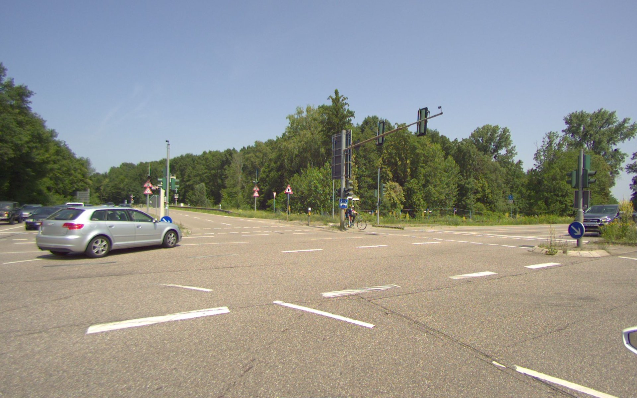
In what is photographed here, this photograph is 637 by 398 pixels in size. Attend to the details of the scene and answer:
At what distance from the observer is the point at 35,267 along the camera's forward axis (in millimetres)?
7253

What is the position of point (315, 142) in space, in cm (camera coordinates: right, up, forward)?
(-107, 1155, 6661)

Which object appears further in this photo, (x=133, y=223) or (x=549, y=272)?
(x=133, y=223)

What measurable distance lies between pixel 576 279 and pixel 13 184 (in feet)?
217

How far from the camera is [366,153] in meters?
69.5

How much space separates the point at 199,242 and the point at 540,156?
68933mm

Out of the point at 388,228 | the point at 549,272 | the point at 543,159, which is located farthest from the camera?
the point at 543,159

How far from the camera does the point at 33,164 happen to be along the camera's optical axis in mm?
49507

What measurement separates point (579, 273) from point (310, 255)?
6.43 meters

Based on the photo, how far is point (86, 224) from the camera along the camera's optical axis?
8.85 metres

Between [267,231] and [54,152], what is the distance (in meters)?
63.6

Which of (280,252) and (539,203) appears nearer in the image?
(280,252)

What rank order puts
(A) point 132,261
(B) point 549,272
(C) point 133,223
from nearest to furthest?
(B) point 549,272, (A) point 132,261, (C) point 133,223

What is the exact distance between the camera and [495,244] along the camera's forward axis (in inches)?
504

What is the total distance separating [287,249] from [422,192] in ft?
194

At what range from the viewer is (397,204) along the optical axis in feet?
197

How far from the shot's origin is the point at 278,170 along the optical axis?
7426 cm

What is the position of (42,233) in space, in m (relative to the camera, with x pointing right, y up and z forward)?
(-6.91, -0.77, 8.10)

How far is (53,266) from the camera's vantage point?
24.3 ft

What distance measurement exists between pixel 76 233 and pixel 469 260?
10.5 m

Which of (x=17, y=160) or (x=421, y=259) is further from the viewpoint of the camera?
(x=17, y=160)

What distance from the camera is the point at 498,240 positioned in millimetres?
14506

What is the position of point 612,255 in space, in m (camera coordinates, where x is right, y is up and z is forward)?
(8.93, -1.59, 9.99)
